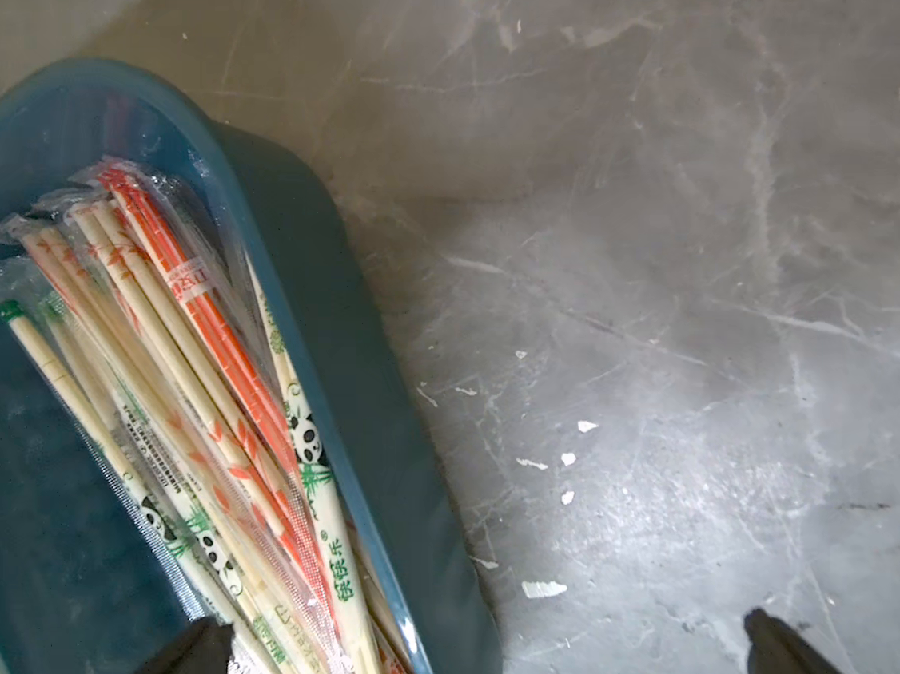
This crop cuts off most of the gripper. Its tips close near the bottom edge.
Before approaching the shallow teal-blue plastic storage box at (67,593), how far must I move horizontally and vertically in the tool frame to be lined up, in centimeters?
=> 14.7 cm left, then 7.8 cm down.
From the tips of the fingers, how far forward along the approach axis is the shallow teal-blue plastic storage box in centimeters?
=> 7.3 cm.
